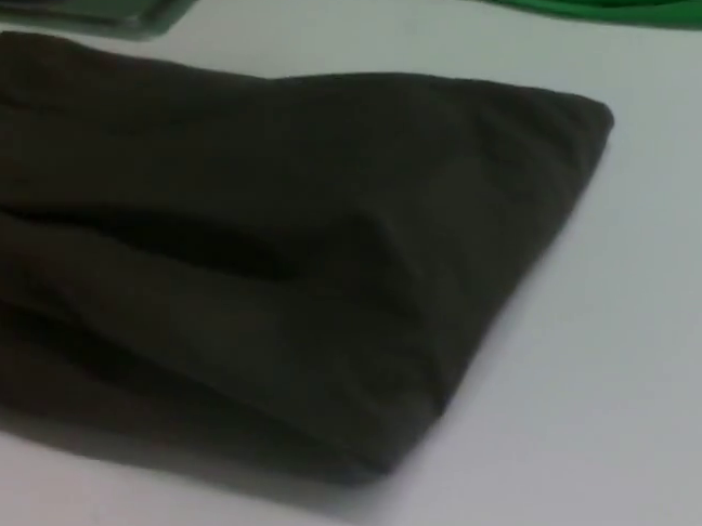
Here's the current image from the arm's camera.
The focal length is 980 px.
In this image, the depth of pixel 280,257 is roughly 35.5 centimeters.
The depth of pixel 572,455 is 33.6 centimeters.
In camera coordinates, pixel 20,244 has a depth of 34.5 centimeters.
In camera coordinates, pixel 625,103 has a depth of 53.6 centimeters.
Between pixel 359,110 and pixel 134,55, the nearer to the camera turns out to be pixel 359,110.
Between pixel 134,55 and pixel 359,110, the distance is 19.4 centimeters.
